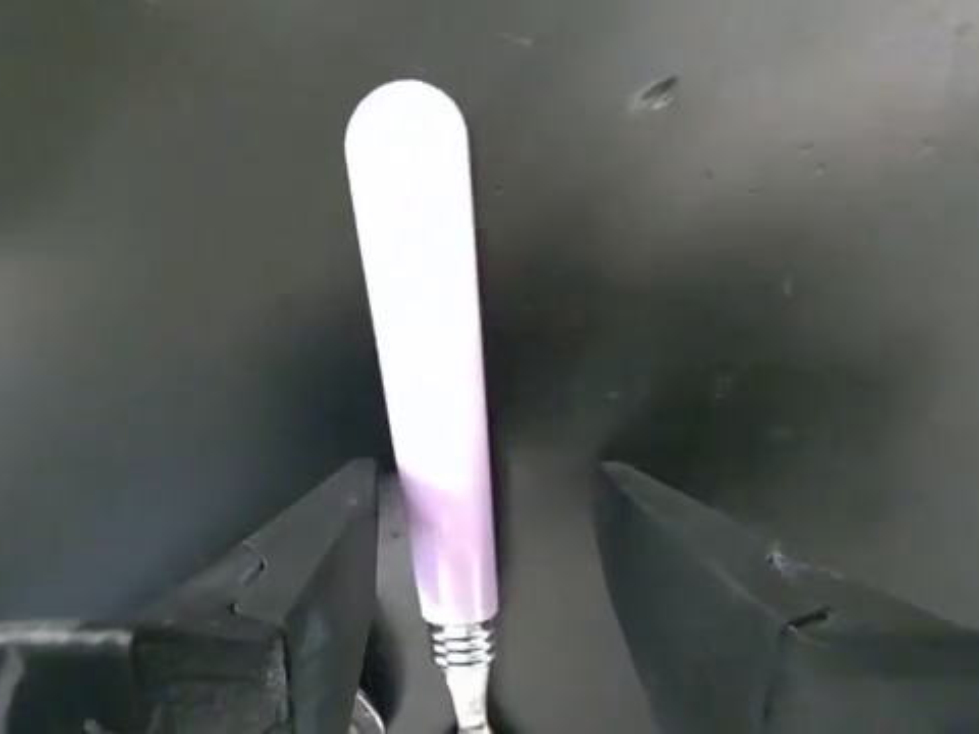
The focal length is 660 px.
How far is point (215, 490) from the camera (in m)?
0.114
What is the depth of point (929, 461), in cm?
9.5
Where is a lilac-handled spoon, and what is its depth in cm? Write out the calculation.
Pixel: (433, 368)
Opposite edges: (402, 80), (443, 674)
Apparent size = sqrt((443 - 402)^2 + (674 - 80)^2) = 595 px
Real size: about 9.5 cm
Depth = focal length * real size / apparent size = 660 * 9.5 / 595 = 10.5 cm
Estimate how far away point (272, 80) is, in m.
0.098
